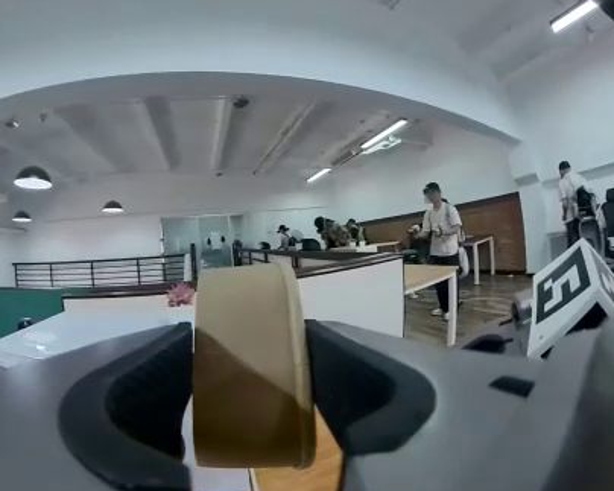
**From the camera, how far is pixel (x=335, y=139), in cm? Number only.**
488.3

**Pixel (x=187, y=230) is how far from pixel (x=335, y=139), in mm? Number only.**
4385

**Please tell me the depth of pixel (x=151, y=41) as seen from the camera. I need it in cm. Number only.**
80.9

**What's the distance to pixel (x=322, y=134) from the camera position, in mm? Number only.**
4615

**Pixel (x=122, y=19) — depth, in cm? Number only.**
70.1

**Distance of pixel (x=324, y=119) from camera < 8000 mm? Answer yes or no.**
yes

